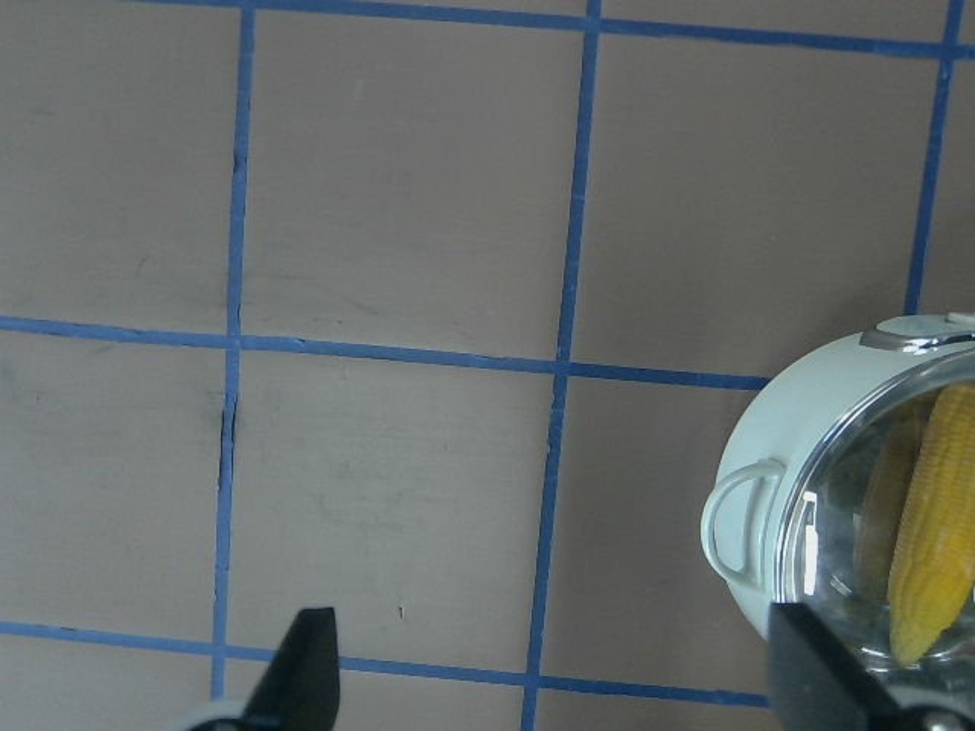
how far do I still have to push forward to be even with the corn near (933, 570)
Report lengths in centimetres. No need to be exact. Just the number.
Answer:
25
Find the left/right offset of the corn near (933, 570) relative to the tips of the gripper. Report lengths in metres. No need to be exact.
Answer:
right by 0.25
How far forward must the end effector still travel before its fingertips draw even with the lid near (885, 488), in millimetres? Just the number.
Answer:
313
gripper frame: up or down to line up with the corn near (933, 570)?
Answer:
down
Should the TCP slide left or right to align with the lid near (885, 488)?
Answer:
right
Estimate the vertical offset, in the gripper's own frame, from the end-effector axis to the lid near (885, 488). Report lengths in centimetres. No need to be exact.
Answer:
down by 6
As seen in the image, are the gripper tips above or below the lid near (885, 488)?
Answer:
below
